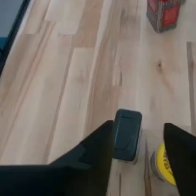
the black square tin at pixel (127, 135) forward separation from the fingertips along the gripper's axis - 7.7 centimeters
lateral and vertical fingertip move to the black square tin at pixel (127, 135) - Left 0.6 centimeters; down 5.2 centimeters
